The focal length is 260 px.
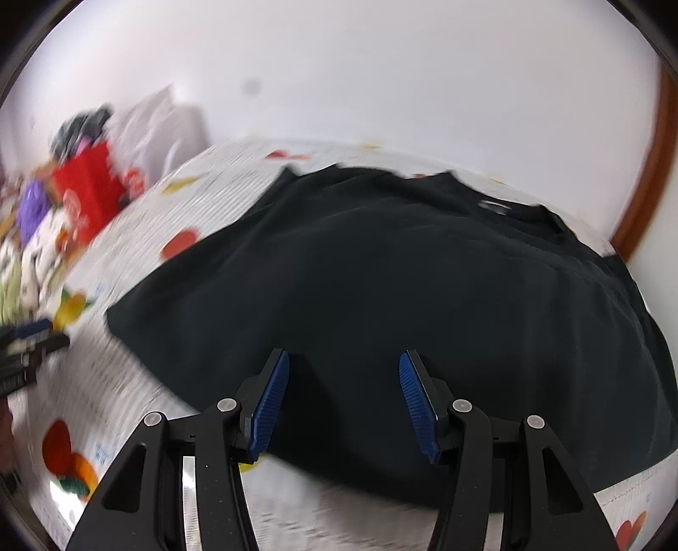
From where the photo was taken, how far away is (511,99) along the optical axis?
296 mm

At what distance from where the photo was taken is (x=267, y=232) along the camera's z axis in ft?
0.63

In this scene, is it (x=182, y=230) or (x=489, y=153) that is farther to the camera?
(x=489, y=153)

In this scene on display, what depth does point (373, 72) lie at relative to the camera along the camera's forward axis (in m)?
0.33

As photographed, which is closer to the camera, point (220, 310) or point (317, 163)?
point (220, 310)

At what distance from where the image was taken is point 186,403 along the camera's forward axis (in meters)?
0.12

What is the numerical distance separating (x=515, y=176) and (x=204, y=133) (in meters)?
0.67

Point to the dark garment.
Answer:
(382, 274)

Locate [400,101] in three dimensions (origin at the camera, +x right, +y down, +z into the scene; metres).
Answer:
(0.096, -0.323, 0.363)

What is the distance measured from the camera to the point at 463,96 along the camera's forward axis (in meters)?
0.32

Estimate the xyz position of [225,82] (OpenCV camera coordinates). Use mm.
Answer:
(-247, -423, 371)

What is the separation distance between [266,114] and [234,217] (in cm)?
31.4

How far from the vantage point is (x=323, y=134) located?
0.44 meters

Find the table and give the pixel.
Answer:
(106, 402)

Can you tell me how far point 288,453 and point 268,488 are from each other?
0.02m

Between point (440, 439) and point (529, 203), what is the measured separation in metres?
0.48

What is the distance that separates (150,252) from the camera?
217 mm

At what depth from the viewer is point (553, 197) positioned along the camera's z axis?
390 mm

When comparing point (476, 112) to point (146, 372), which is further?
point (476, 112)
